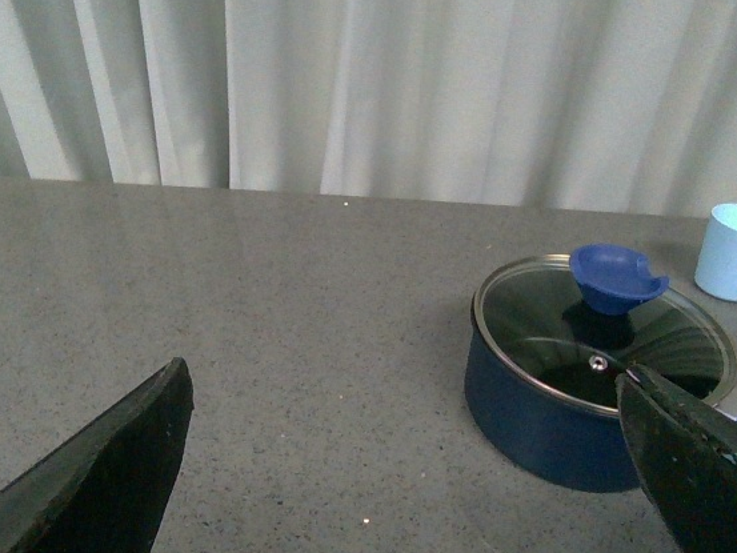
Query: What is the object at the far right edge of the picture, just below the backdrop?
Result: A light blue cup
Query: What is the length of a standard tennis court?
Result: A standard tennis court is 23.77 metres (78 feet) long.
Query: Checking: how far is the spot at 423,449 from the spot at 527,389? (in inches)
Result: Approx. 3.7 in.
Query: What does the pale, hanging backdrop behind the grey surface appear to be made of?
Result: Fabric
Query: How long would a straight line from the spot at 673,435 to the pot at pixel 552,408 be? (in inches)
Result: Approx. 9.8 in.
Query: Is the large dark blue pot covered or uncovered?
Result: The pot is covered with a lid.
